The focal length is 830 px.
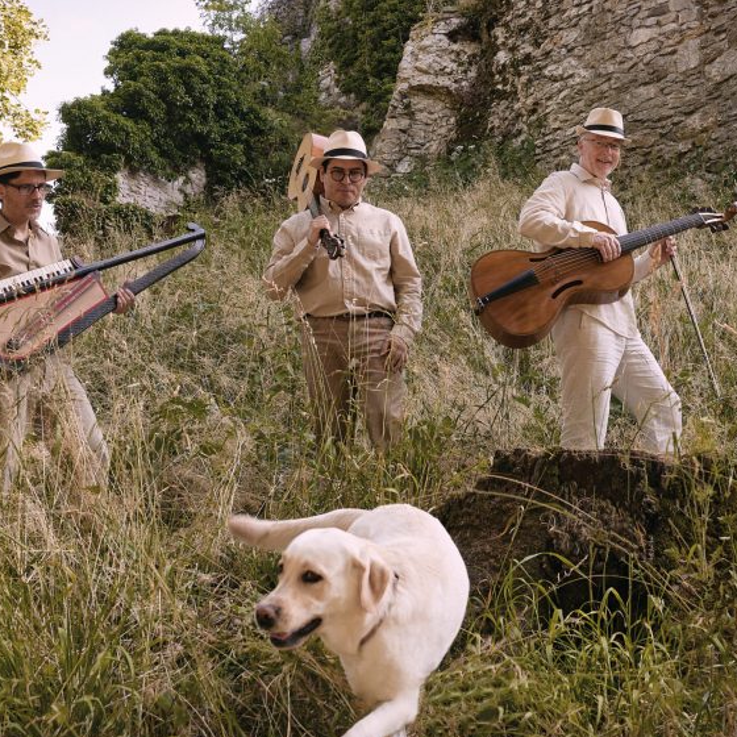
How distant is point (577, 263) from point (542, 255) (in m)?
0.18

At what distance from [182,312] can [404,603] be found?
19.8 ft

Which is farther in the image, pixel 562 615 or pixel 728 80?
pixel 728 80

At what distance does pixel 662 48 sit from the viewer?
10.8m

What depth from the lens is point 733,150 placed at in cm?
972

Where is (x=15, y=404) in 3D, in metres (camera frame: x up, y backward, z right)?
(-0.13, -3.07, -1.29)

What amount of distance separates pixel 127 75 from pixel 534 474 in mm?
14801

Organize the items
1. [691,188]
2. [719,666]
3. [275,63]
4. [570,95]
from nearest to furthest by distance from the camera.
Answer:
[719,666] → [691,188] → [570,95] → [275,63]

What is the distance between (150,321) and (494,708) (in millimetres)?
5708

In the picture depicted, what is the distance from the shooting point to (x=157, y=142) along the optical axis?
15236 mm

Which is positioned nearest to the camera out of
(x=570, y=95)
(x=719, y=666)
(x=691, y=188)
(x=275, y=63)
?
(x=719, y=666)

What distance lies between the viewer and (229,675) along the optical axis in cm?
241

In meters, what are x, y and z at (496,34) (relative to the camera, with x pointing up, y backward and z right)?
(5.56, -13.75, 2.14)

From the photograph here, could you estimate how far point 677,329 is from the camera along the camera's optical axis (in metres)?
5.83

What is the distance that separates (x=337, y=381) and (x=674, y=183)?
7.22 m

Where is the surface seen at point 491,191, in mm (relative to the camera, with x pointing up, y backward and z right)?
(2351, -10993, 1633)

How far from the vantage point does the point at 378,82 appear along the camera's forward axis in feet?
53.0

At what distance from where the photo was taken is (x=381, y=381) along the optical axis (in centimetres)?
425

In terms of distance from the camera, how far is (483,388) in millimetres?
5246

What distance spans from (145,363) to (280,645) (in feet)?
15.3

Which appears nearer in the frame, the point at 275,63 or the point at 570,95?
the point at 570,95

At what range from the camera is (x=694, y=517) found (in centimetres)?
271
